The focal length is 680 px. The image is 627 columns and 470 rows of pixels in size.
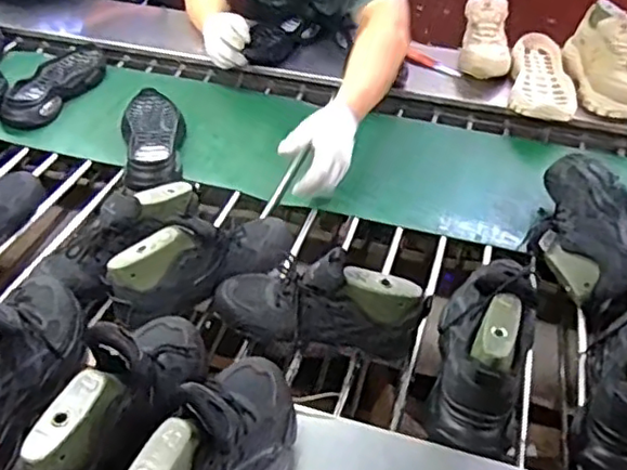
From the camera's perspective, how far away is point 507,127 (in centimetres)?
149.7

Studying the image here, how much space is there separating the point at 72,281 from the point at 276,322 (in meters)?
0.290

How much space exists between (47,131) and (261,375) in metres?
0.932

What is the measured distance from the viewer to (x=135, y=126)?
132.1 centimetres

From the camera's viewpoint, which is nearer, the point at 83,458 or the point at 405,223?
the point at 83,458

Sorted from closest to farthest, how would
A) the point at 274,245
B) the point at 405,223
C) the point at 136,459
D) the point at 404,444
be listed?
the point at 136,459 → the point at 404,444 → the point at 274,245 → the point at 405,223

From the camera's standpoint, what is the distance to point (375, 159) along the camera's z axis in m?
1.314

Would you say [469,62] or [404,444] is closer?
[404,444]

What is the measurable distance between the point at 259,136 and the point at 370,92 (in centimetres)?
28.1

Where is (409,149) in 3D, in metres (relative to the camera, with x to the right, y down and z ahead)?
(0.187, -0.167, 1.349)

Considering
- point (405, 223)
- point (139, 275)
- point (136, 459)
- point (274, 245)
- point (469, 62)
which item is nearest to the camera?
point (136, 459)

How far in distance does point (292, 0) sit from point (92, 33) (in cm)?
73.9

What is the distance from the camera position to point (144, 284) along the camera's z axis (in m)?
0.896

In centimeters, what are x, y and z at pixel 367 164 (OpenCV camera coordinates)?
(10.1, -13.5, 130.2)

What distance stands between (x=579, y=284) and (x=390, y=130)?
525 millimetres

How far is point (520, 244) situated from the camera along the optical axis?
3.687ft

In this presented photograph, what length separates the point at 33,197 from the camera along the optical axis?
3.610 ft

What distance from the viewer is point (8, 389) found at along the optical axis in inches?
27.43

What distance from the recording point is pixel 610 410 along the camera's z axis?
775 mm

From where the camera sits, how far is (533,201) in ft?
4.004

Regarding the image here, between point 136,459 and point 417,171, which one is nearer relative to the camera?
point 136,459

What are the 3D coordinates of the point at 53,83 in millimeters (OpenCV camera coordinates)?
(-587, -341, 1496)

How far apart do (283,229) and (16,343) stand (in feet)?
1.399
